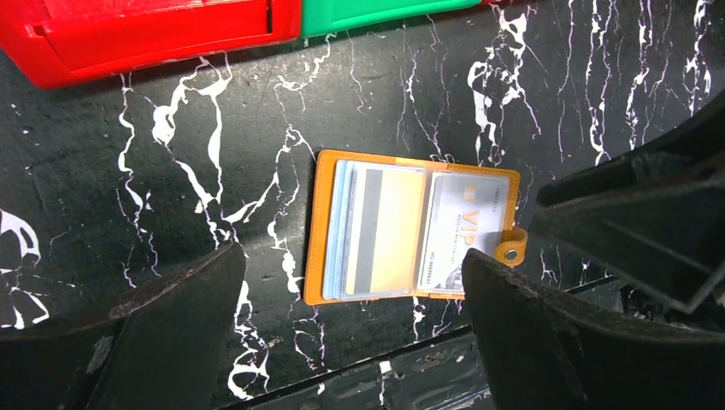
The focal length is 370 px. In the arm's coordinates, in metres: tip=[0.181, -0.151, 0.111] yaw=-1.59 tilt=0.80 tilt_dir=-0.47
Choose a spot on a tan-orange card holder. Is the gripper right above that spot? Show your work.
Tan-orange card holder: pixel (509, 251)
Going straight down, the gripper lands at: (289, 211)
Offset right in the picture ≈ 0.158 m
Offset up in the picture ≈ -0.036 m
Picture right, in the arm's axes = (cos(yaw), sin(yaw)) = (cos(-1.59), sin(-1.59)) = (-0.019, -1.000)
Picture up, in the arm's axes = (-sin(yaw), cos(yaw)) = (1.000, -0.019)
Move = offset right · picture right + offset up · picture up = 0.158 · (-0.019, -1.000) + (-0.036) · (1.000, -0.019) = (-0.039, -0.157) m
Target = tip + move = (0.181, -0.151) + (-0.039, -0.157) = (0.142, -0.308) m
Length of the move = √((-0.039)² + (-0.157)²) = 0.162 m
Lined up (within 0.02 m)? 0.162 ≥ 0.02, so no
